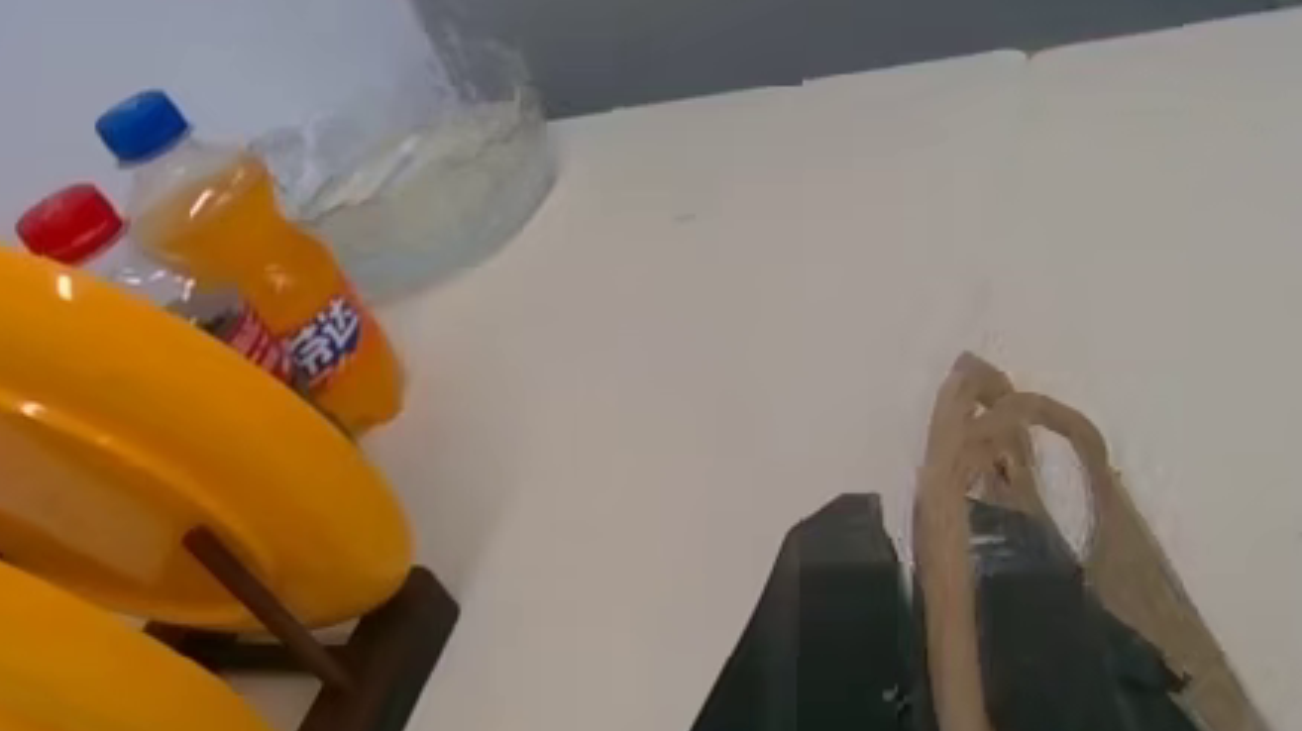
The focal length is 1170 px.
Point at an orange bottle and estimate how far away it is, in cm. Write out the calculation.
Location: (203, 212)
Edges: (101, 117), (402, 383)
Size in pixels = sqrt((402 - 101)**2 + (383 - 117)**2) = 402 px
Real size ~ 15.2 cm
Depth = focal length * real size / size in pixels = 1170 * 15.2 / 402 = 44.2 cm
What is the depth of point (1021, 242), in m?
0.457
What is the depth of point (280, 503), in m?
0.307
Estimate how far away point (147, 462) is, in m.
0.290
